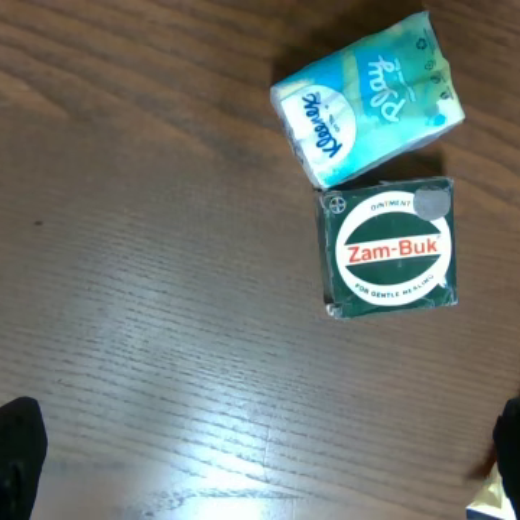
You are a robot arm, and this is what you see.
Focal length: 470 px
What is the distance between the camera and the teal tissue pack? -> The depth is 20.2 centimeters.
Tell me how to nudge the arm so it's aiming right at the teal tissue pack. -> Roughly 4.4 centimeters to the right and 4.4 centimeters up.
Would a 6.8 centimeters advance of the TCP along its approach vector fall short of the green Zam-Buk box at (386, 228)? -> Yep.
